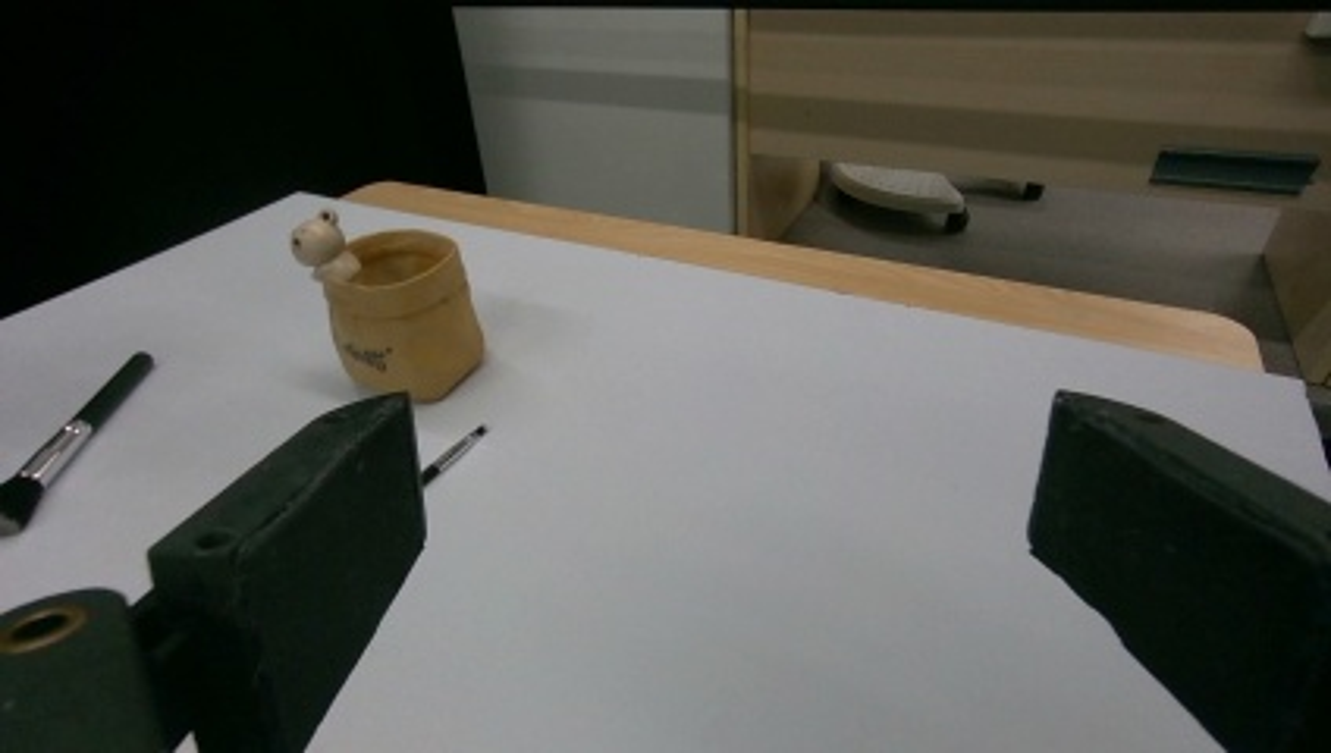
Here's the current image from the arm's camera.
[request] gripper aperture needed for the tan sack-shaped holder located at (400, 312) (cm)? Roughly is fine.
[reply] Approx. 8 centimeters.
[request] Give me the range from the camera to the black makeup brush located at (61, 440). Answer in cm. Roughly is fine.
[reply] Approx. 37 centimeters.
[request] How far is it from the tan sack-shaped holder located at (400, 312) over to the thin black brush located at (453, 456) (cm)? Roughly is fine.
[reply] Approx. 8 centimeters.
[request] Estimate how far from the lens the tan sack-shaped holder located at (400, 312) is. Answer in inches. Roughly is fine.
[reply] Approx. 14 inches.
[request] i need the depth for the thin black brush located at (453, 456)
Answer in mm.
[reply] Approx. 350 millimeters.
